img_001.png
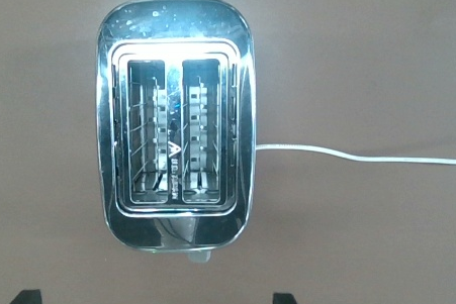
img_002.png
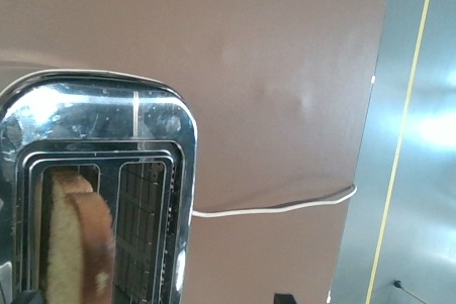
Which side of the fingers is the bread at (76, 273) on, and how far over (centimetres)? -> Should be 5.1 cm to the left.
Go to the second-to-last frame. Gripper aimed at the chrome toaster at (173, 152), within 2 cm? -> no
